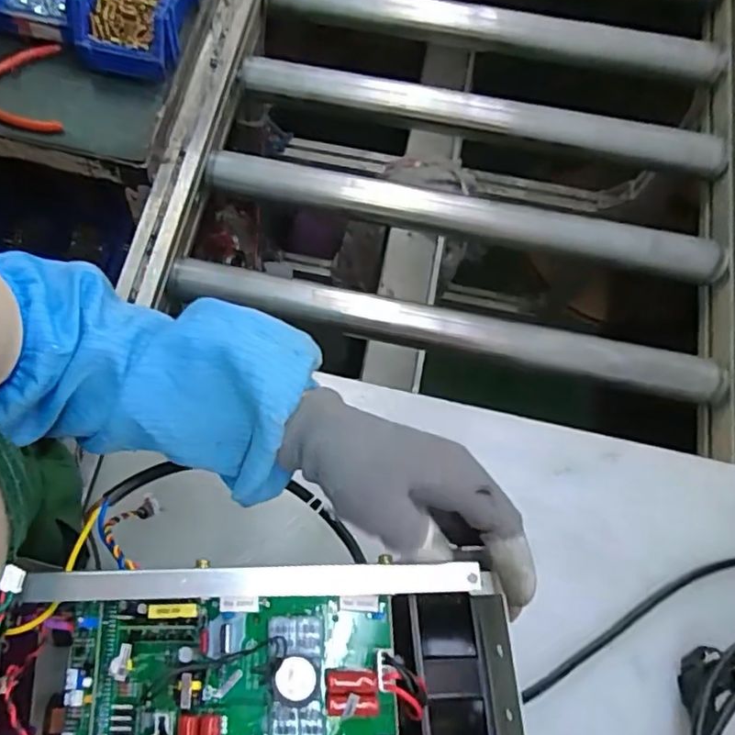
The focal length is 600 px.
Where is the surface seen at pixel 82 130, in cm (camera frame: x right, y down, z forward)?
(-31.9, -26.1, 65.9)

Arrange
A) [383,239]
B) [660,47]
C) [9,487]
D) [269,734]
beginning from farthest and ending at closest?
[383,239] → [660,47] → [269,734] → [9,487]

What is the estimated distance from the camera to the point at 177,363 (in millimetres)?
318

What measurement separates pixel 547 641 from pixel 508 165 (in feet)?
2.63

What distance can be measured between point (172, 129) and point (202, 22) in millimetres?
172

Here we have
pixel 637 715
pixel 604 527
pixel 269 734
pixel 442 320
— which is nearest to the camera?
pixel 269 734

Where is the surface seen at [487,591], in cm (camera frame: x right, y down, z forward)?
(6.0, 11.6, 31.3)

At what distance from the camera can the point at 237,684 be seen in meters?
0.31

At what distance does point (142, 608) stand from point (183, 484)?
229 mm

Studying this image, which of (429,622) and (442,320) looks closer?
(429,622)

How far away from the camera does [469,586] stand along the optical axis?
31.2 cm

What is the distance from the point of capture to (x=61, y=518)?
45.2cm

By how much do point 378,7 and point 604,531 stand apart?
71.3cm

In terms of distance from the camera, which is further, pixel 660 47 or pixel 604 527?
pixel 660 47

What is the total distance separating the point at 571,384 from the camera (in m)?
0.70

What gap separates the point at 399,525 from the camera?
11.98 inches

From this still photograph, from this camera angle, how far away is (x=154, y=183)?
0.67 meters

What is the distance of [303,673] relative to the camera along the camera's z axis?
295 millimetres

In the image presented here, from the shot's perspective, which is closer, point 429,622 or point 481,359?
point 429,622

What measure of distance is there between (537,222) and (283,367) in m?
0.50

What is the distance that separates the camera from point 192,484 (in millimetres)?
537

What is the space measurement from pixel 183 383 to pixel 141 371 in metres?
0.02

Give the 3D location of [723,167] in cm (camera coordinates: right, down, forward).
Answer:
(41.0, -22.9, 80.9)
